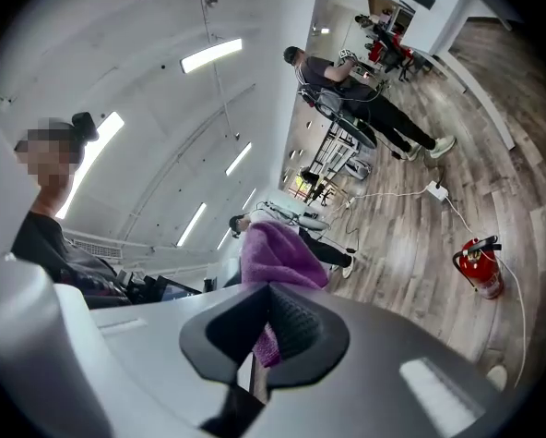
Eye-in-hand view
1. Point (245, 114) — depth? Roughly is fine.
Approx. 3.3 m
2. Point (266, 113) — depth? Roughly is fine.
Approx. 3.6 m
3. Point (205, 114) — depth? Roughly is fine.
Approx. 2.3 m
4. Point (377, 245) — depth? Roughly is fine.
Approx. 1.2 m
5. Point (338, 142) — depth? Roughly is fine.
Approx. 3.2 m
